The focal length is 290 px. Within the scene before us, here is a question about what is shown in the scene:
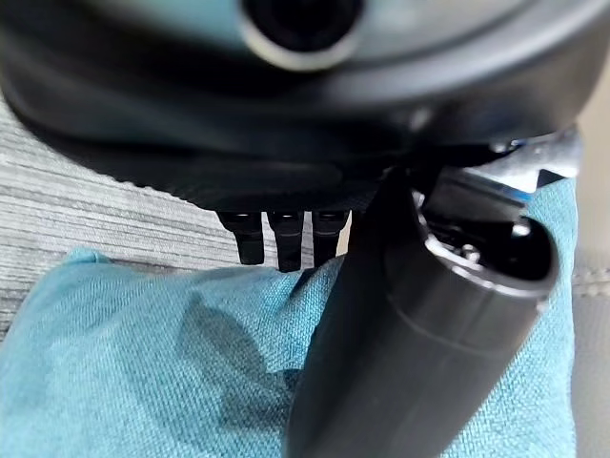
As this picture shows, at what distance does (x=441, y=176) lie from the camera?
0.205ft

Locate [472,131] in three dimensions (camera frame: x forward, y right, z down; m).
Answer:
(0.058, 0.031, -0.022)

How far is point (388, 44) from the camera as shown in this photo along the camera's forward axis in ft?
0.16

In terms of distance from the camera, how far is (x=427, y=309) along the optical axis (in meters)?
0.06

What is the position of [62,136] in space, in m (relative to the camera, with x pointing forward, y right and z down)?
(0.061, -0.054, -0.022)

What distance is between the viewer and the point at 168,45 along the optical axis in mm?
48

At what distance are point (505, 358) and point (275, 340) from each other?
0.06 metres

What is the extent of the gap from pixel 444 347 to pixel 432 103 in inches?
1.92

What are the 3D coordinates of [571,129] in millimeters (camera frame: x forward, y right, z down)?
(65, 57, -25)

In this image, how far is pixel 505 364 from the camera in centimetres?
6.3

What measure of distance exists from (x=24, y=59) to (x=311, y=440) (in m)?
0.11

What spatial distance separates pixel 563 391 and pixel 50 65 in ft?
0.53

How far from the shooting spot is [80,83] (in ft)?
0.17

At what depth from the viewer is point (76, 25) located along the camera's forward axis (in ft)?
0.15

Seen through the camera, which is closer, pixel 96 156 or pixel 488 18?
pixel 488 18

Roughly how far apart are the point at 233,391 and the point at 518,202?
9.1cm

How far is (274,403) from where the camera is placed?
89mm

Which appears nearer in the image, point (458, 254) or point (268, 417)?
point (458, 254)

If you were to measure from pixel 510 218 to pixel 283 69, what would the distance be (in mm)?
56

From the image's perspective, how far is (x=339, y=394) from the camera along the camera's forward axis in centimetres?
7.4

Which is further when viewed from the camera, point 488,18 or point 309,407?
point 309,407
